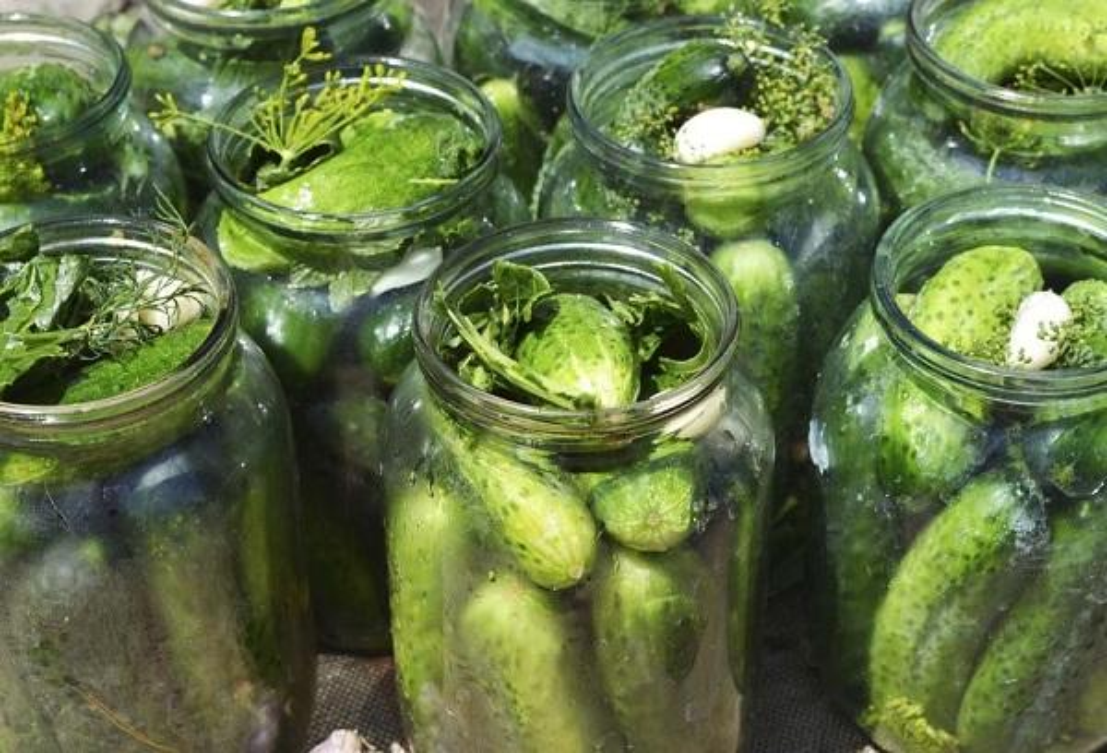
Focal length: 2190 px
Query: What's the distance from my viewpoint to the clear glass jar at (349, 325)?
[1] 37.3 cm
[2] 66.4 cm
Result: 2
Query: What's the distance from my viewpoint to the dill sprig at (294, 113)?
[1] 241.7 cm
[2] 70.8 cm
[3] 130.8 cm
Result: 2
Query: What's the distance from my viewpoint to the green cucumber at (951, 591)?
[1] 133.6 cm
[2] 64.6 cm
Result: 2
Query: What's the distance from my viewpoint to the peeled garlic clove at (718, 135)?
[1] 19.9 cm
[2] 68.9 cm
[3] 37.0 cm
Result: 2
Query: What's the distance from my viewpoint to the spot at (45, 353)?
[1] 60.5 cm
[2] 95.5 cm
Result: 1
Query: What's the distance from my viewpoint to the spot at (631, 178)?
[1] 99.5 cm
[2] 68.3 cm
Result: 2
